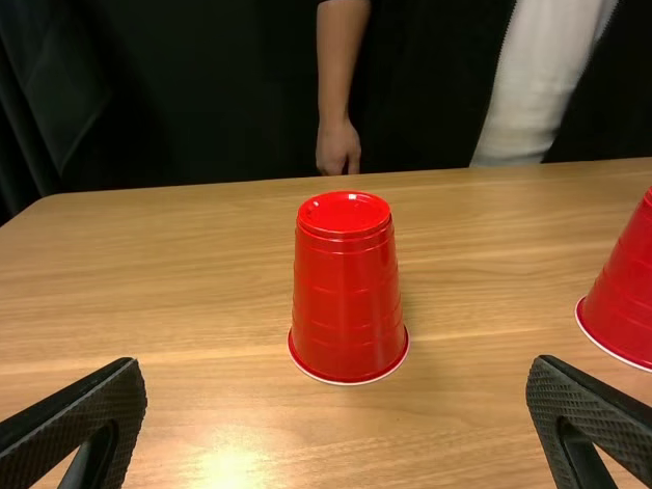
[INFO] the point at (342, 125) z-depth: 632 mm
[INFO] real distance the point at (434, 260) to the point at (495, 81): 343 mm
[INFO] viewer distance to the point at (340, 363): 271 mm
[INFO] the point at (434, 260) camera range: 414 mm
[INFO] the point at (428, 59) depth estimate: 584 mm
